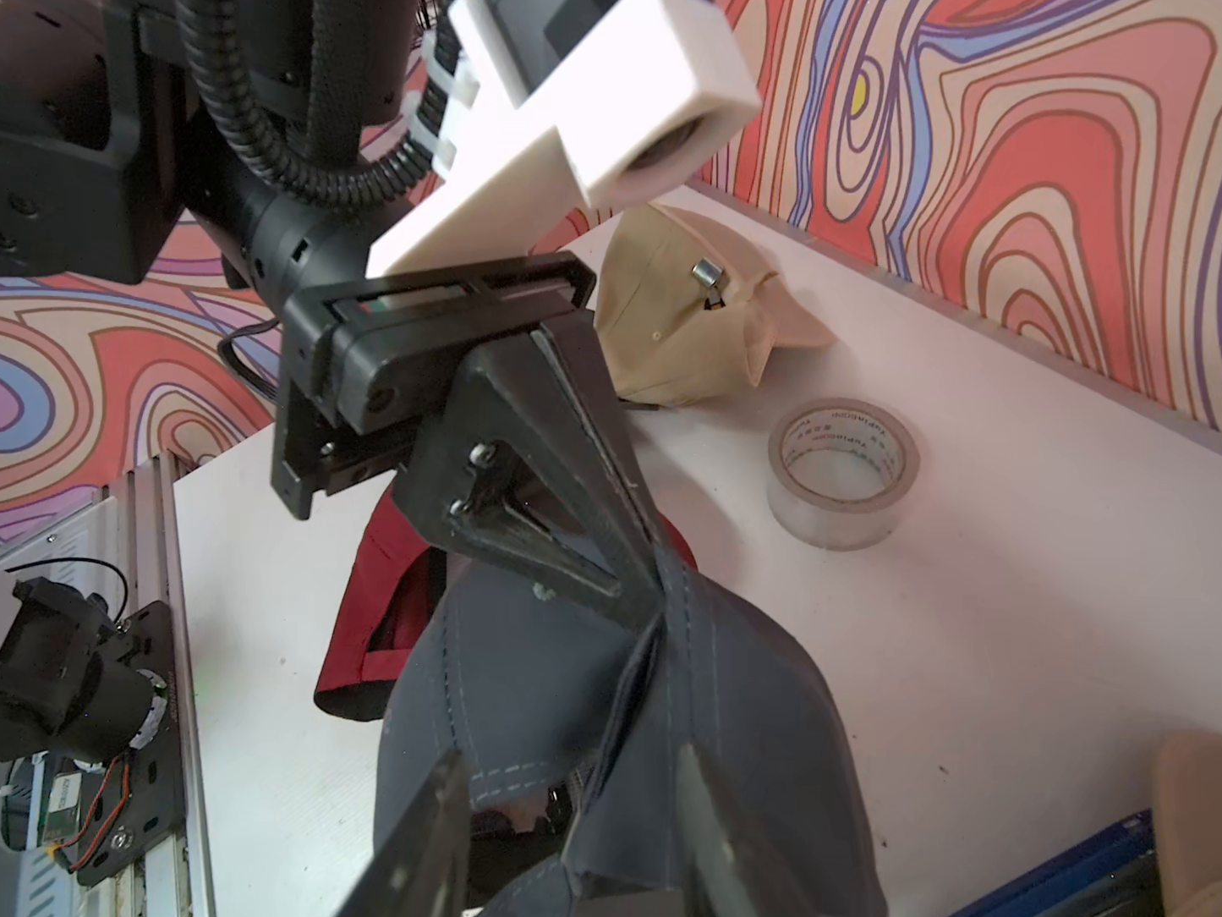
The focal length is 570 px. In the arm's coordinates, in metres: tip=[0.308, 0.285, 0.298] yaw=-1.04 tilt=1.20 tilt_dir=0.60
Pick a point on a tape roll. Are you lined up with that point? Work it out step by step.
Tape roll: pixel (845, 461)
Where the gripper would land, going straight down: (610, 821)
Offset right in the image: about 0.165 m
Offset up in the image: about 0.274 m
Image right, in the arm's axes = (cos(yaw), sin(yaw)) = (cos(-1.04), sin(-1.04)) = (0.506, -0.862)
Image up, in the arm's axes = (-sin(yaw), cos(yaw)) = (0.862, 0.506)
Move = offset right * image right + offset up * image up = 0.165 * (0.506, -0.862) + 0.274 * (0.862, 0.506) = (0.320, -0.004) m
New position = tip + move = (0.308, 0.285) + (0.320, -0.004) = (0.628, 0.281) m
Length of the move = sqrt(0.320^2 + (-0.004)^2) = 0.320 m
Lined up (within 0.02 m)? 0.320 >= 0.02, so no
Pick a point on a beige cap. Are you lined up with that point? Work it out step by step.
Beige cap: pixel (687, 352)
Where the gripper would land, going straight down: (610, 821)
Offset right in the image: about 0.048 m
Offset up in the image: about 0.324 m
Image right, in the arm's axes = (cos(yaw), sin(yaw)) = (cos(-1.04), sin(-1.04)) = (0.506, -0.862)
Image up, in the arm's axes = (-sin(yaw), cos(yaw)) = (0.862, 0.506)
Move = offset right * image right + offset up * image up = 0.048 * (0.506, -0.862) + 0.324 * (0.862, 0.506) = (0.304, 0.123) m
New position = tip + move = (0.308, 0.285) + (0.304, 0.123) = (0.612, 0.408) m
Length of the move = sqrt(0.304^2 + 0.123^2) = 0.328 m
Lined up (within 0.02 m)? 0.328 >= 0.02, so no
